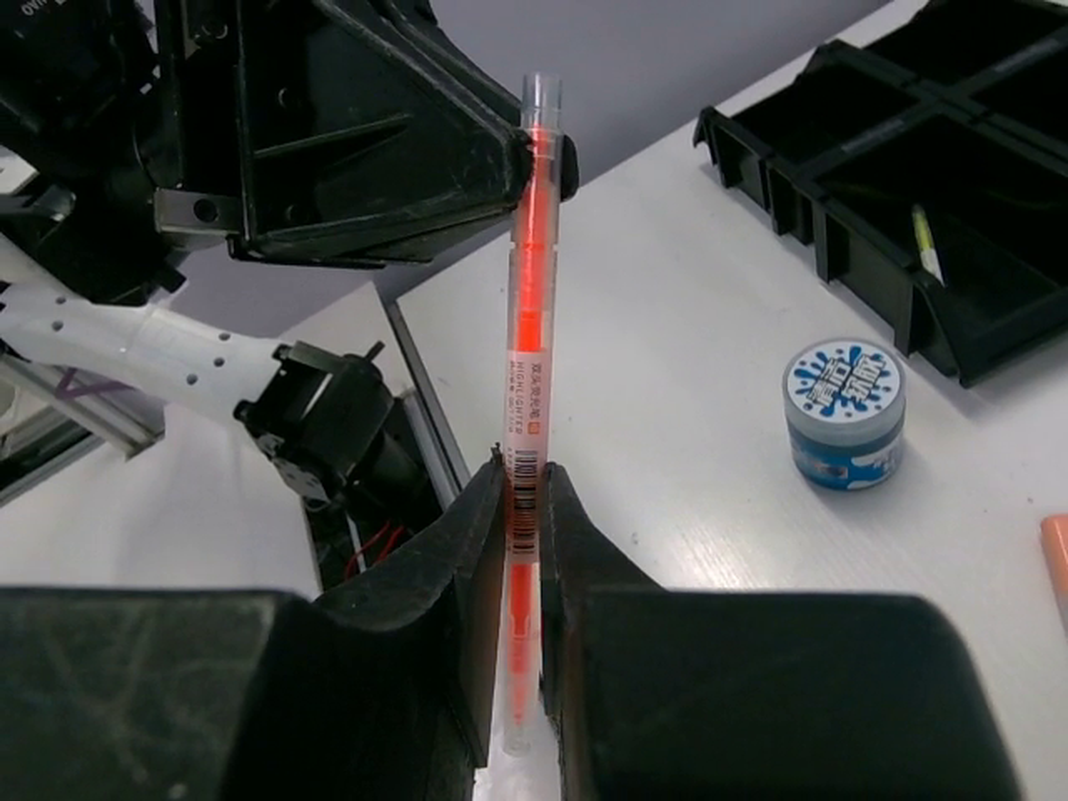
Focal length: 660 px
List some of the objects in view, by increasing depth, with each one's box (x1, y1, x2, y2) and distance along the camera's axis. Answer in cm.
1. blue jar: [783, 339, 906, 491], 35.6 cm
2. yellow pen: [911, 204, 945, 285], 46.0 cm
3. black plastic tray: [694, 0, 1068, 385], 48.2 cm

